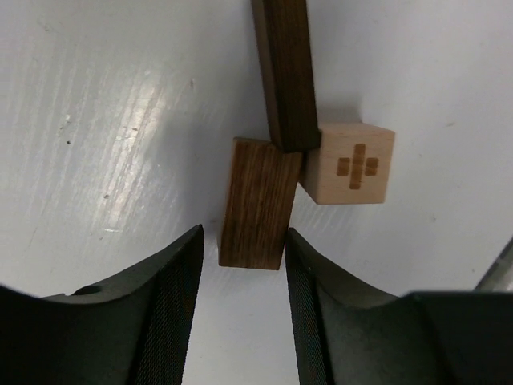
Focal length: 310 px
Scrolling through this picture from its lower end, which of the long dark bar at (286, 72) or the short dark brown block at (255, 200) do you come across first? Answer: The short dark brown block
A caption banner slides in from one edge of the photo. From which edge, bottom or top, must it come to cover the long dark bar at (286, 72) before the short dark brown block at (255, 200)? Answer: Top
